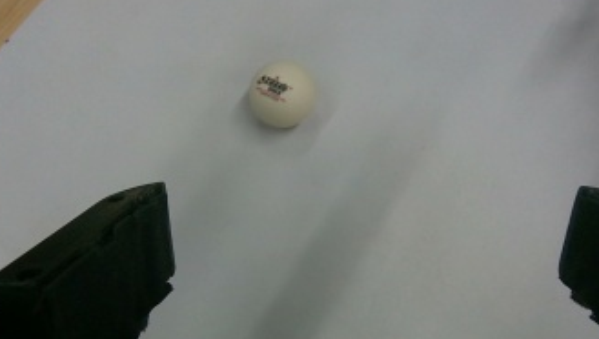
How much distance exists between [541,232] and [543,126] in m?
0.069

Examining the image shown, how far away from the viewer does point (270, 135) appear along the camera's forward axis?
0.260 meters

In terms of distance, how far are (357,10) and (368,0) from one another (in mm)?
11

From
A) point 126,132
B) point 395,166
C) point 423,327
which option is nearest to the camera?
point 423,327

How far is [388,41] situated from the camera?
0.271 meters

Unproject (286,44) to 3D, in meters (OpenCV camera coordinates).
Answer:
(-0.008, -0.086, 0.276)

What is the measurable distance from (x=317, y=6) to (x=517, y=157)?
170mm

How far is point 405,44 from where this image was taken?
0.269 meters

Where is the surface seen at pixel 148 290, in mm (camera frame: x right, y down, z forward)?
(-30, 25, 82)

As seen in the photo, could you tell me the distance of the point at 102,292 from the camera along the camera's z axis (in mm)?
69

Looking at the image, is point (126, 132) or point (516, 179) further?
point (126, 132)

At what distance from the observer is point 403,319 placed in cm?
22.3

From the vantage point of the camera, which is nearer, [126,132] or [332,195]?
[332,195]

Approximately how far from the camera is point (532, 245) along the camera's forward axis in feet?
0.747

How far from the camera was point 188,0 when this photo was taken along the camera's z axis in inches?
11.48

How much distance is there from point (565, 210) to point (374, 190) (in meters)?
0.119

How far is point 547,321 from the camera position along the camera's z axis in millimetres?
216

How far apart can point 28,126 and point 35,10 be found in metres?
0.089

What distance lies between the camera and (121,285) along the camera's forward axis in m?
0.073

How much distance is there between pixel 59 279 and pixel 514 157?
9.93 inches

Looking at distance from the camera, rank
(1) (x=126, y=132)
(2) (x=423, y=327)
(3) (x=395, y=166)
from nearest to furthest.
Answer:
(2) (x=423, y=327) → (3) (x=395, y=166) → (1) (x=126, y=132)

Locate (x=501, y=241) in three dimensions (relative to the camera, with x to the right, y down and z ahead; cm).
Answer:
(12.3, 4.4, 23.0)

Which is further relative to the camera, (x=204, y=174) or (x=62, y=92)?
(x=62, y=92)
